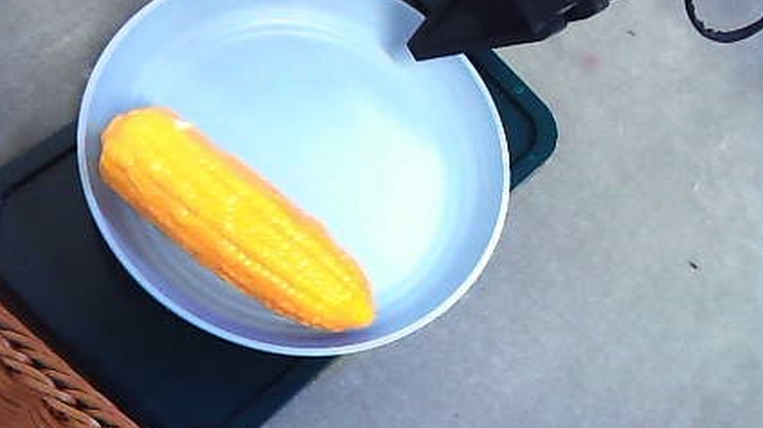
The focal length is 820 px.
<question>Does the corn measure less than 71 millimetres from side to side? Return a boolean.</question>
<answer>True</answer>
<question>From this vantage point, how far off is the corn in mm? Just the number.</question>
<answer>345</answer>
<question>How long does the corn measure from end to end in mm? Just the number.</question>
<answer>140</answer>
